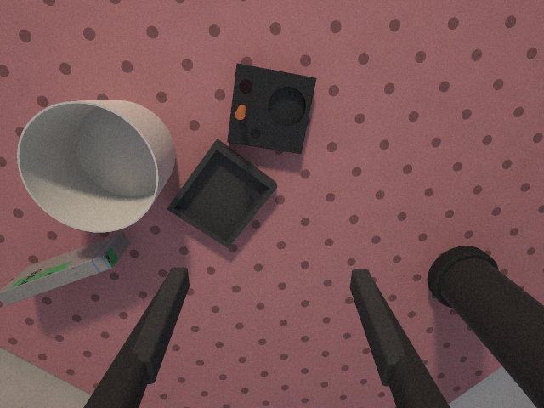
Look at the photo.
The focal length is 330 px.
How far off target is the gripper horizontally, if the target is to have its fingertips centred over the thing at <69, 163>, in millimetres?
150
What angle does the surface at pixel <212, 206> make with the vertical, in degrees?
90
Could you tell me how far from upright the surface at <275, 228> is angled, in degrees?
90
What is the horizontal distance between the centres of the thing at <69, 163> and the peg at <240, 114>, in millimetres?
142
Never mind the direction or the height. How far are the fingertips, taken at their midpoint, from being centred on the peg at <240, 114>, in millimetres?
41
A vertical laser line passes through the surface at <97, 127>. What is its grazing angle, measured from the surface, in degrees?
90
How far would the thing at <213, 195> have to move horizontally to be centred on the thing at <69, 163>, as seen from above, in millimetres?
120
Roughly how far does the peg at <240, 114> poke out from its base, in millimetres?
65
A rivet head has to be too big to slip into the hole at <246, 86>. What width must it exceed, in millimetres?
14
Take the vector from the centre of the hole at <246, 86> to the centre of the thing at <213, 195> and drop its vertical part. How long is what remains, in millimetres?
125
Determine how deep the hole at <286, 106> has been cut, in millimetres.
10
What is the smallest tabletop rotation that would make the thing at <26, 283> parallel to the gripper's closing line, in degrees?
20
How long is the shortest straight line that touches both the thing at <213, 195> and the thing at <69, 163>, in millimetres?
17
